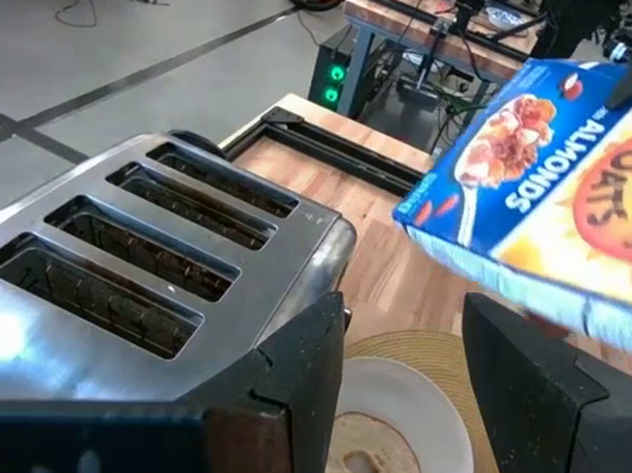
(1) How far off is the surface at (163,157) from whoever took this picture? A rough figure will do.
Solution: The surface at (163,157) sits about 0.43 m away.
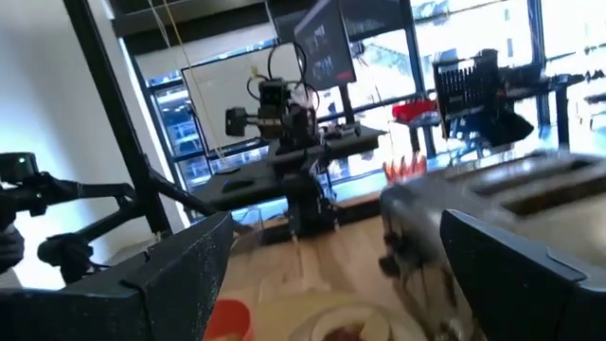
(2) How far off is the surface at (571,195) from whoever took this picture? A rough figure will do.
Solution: The surface at (571,195) sits about 0.29 m away.
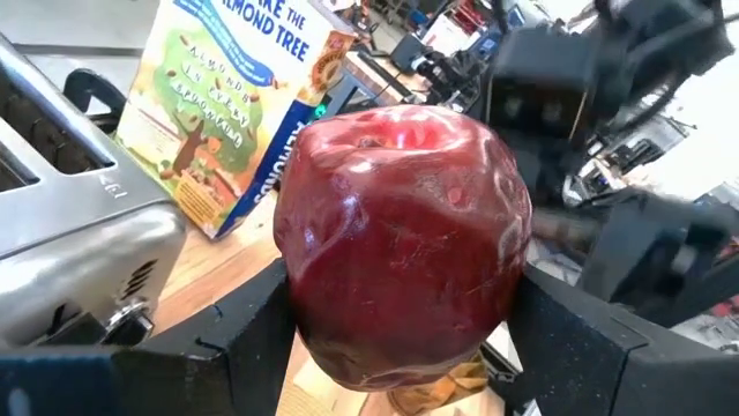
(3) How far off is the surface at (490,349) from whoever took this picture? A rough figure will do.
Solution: The surface at (490,349) sits about 0.67 m away.
